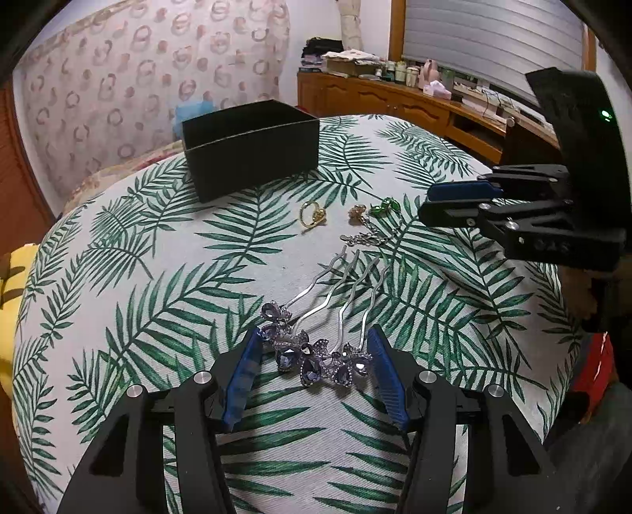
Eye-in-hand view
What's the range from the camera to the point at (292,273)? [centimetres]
15.6
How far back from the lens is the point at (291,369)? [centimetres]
11.6
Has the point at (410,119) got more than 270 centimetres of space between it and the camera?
no
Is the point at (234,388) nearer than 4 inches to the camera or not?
yes
